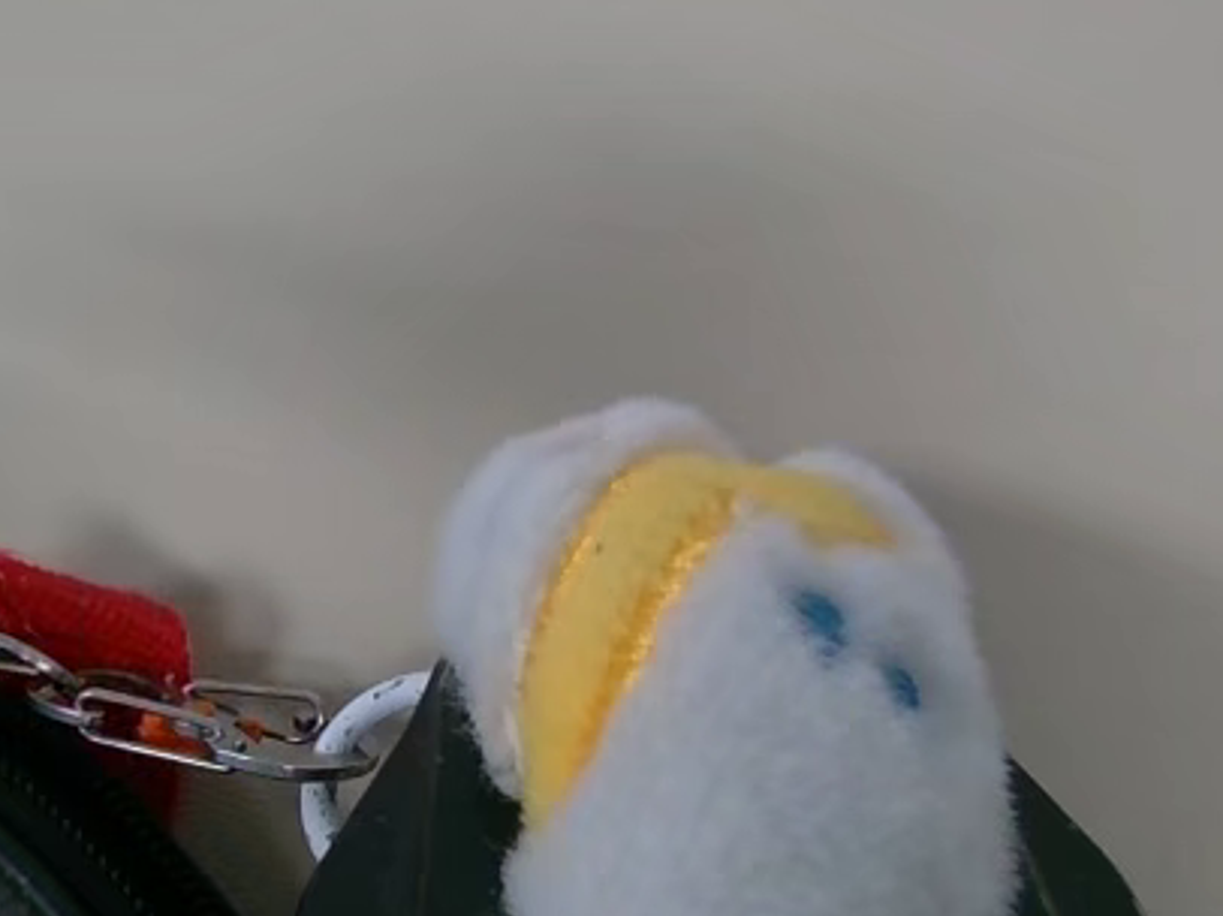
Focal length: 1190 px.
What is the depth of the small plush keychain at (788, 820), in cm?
6.6
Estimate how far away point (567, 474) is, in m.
0.076
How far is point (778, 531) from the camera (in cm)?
6.7
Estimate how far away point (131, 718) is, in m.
0.102
